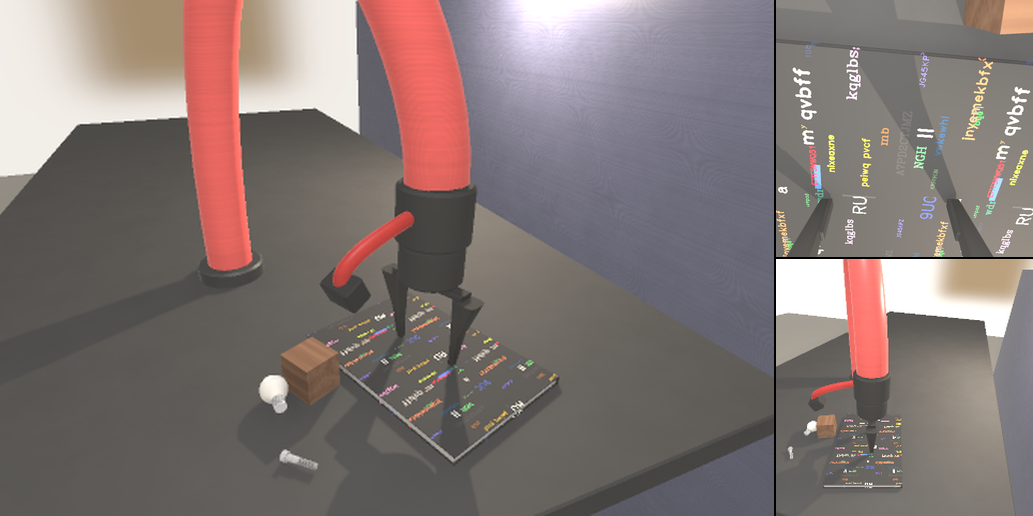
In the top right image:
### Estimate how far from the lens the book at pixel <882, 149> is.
0.124 m from the camera.

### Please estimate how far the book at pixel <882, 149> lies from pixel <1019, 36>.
Close to 0.082 m.

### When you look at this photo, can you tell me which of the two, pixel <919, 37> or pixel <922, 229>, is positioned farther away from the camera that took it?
Pixel <922, 229> lies farther out.

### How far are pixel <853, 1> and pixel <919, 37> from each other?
It's about 0.032 m.

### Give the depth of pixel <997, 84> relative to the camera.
It's 0.112 m away.

